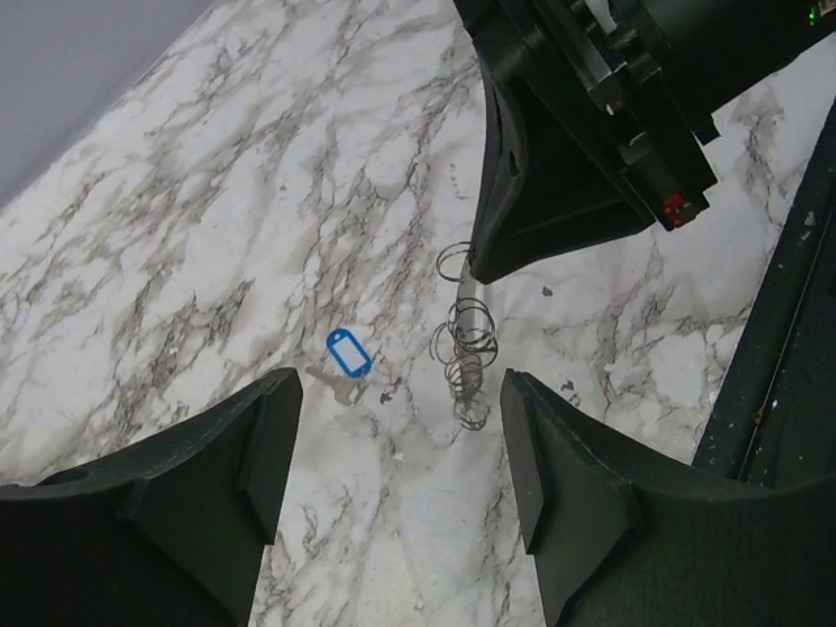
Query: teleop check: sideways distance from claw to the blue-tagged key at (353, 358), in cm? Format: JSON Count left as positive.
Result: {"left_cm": 4.8}
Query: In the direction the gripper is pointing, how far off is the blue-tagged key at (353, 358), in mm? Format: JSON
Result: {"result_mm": 157}
